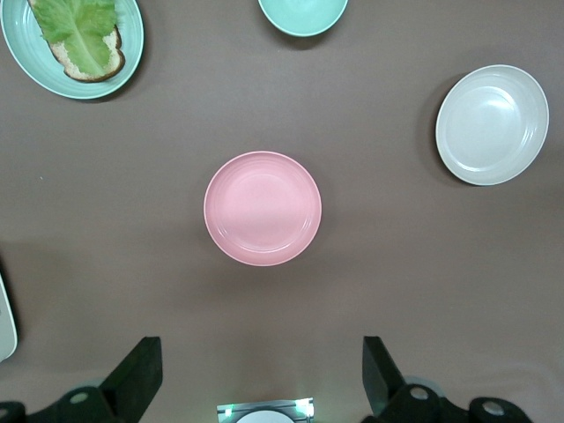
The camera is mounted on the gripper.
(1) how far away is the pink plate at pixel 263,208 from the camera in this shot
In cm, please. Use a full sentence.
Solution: The z-distance from the camera to the pink plate at pixel 263,208 is 59.5 cm.
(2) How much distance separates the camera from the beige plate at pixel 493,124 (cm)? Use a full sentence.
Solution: Looking through the camera, the beige plate at pixel 493,124 is about 58.5 cm away.
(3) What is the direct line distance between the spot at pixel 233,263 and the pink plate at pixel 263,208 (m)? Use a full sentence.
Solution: The pink plate at pixel 263,208 lies at a distance from the spot at pixel 233,263 of about 0.117 m.
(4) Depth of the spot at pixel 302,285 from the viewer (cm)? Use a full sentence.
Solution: The camera sees the spot at pixel 302,285 at a depth of 63.6 cm.
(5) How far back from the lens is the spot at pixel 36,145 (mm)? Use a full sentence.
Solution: The spot at pixel 36,145 has a depth from the camera of 553 mm.
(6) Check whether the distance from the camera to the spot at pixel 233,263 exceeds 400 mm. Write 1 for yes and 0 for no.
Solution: 1
